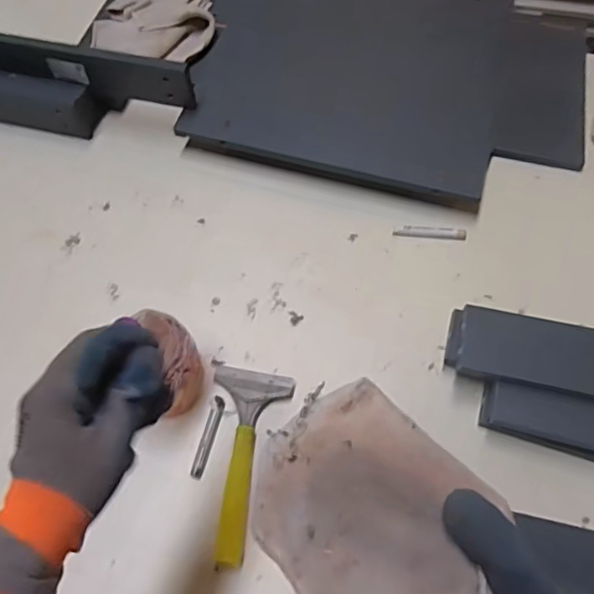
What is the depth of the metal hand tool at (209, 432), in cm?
66.6
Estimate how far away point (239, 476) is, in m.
0.641
